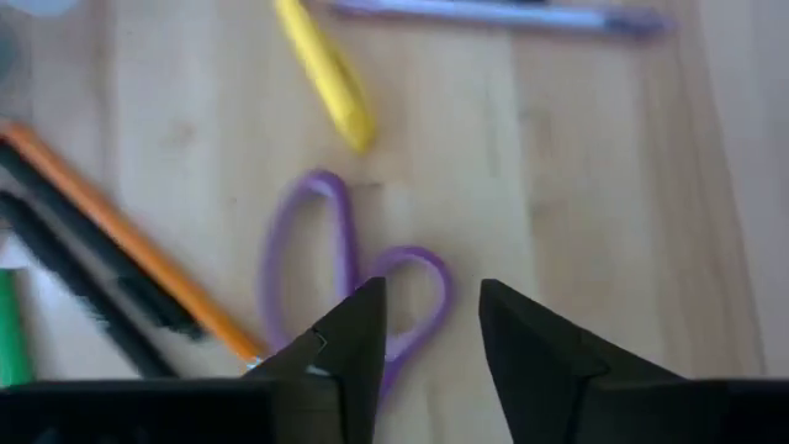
Before grasping the orange pencil, what lateral and vertical alignment move is needed? I need it in centimetres.
Answer:
Left by 19 centimetres, up by 3 centimetres
In the left-right direction, how far is the black pen at (40, 238) from the fingers? I need it in centimetres.
Answer:
Left by 17 centimetres
How big a vertical shift, in the gripper's own frame, aims the gripper at the green pen at (20, 369)? I need it in centimetres.
Answer:
Down by 6 centimetres
How far forward along the tool axis does the purple scissors sit relative to the gripper's fingertips? I need it in centimetres.
Answer:
6 centimetres
How far from the camera would you say the green pen at (20, 369) is? I need it in centimetres.
Answer:
18 centimetres
